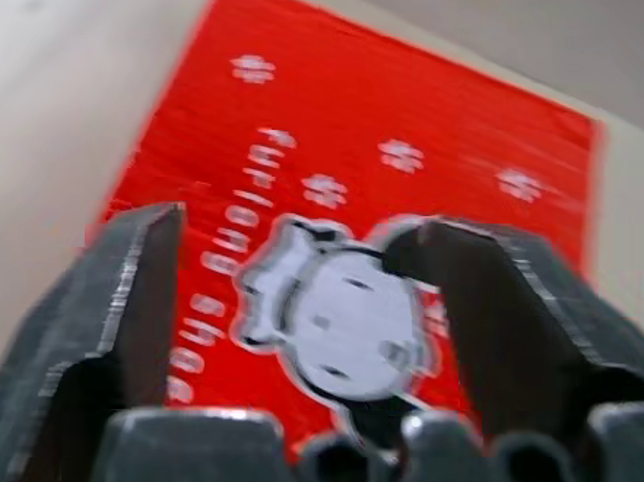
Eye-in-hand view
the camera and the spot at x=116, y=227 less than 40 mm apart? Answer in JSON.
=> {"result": false}
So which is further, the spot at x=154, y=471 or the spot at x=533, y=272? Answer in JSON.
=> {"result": "spot at x=533, y=272"}
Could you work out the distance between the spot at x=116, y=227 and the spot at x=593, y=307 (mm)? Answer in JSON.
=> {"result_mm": 63}
